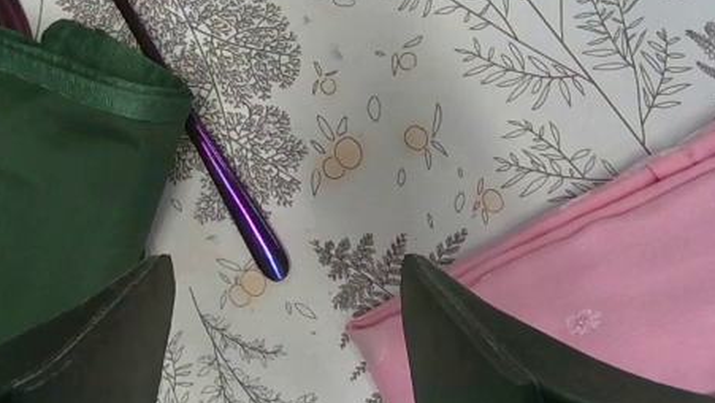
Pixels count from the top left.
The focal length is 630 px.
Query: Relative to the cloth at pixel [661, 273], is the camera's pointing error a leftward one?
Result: Yes.
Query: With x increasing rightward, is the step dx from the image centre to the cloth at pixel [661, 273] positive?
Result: Yes.
